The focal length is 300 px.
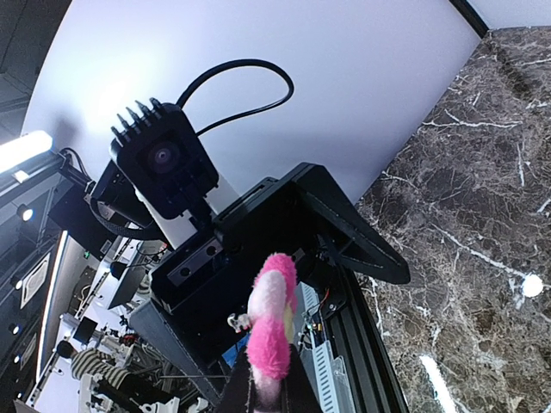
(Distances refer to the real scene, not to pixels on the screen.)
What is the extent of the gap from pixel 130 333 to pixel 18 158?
3061mm

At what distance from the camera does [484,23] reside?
1.756 ft

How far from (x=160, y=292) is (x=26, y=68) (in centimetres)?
352.1

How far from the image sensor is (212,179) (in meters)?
0.143

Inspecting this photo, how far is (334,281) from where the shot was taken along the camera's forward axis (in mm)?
591

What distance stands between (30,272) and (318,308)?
507.2cm

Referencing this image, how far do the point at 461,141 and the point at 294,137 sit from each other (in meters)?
0.380

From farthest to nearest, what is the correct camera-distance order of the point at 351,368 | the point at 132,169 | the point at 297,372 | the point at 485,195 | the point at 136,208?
the point at 351,368 → the point at 485,195 → the point at 136,208 → the point at 132,169 → the point at 297,372

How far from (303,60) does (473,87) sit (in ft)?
1.305

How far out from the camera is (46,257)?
3992mm

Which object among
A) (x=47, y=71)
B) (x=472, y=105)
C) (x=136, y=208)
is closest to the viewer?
(x=136, y=208)

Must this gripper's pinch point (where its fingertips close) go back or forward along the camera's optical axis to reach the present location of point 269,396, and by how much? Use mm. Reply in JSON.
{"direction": "back", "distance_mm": 27}

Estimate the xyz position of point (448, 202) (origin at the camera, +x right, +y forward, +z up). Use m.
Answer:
(0.313, 0.443, 0.008)

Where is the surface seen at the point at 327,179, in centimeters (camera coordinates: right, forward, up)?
(3.3, 15.8, 1.5)

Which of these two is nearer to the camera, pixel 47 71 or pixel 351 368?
pixel 351 368

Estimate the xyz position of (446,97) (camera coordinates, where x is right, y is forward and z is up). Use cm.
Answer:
(43.1, 58.7, 26.3)

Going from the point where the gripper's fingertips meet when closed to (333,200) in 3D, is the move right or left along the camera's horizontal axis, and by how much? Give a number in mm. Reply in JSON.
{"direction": "right", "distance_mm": 33}

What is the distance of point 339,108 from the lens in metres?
0.667

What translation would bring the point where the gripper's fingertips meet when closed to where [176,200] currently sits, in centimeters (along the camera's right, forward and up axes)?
(-4.4, 4.2, 5.5)

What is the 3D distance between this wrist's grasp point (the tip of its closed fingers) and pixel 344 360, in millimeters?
431

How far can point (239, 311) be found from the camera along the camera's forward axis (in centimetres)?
17.8

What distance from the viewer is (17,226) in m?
3.123

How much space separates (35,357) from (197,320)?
248.34 inches

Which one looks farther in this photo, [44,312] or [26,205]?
[44,312]

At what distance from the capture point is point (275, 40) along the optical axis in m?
0.598

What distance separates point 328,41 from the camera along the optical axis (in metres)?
0.602
